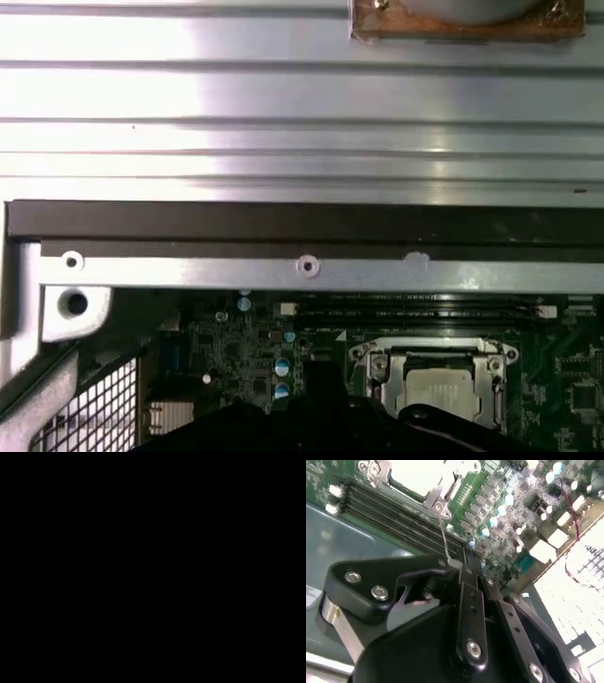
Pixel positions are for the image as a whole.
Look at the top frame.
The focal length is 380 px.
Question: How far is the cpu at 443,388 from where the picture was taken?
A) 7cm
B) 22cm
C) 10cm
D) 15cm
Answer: B

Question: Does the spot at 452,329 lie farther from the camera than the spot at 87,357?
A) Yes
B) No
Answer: A

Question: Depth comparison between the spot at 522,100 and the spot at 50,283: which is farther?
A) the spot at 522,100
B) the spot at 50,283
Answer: A

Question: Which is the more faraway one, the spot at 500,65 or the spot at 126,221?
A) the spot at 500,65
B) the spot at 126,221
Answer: A

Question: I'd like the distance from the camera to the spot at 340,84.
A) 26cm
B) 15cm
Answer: A

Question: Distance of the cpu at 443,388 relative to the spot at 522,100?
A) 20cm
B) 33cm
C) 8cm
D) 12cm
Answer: A

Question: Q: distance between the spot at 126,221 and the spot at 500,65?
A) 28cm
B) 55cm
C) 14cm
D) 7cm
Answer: A

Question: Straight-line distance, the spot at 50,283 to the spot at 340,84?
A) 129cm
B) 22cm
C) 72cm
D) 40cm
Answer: B

